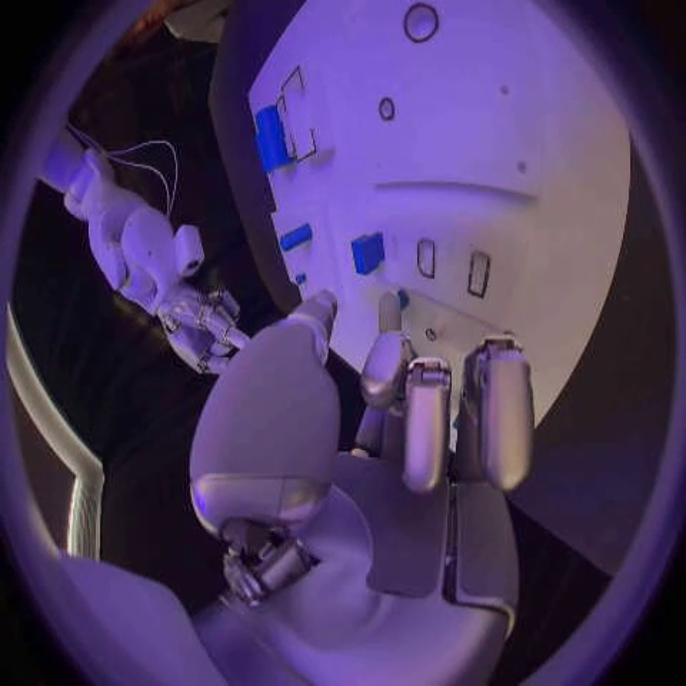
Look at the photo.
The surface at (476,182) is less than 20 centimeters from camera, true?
Yes.
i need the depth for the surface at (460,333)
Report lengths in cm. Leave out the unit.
12.8
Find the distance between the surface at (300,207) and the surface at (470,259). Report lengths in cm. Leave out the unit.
18.0
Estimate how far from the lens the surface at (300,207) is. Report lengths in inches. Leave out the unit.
7.8
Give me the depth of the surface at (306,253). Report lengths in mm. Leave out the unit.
231
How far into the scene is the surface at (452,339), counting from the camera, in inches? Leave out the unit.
5.4
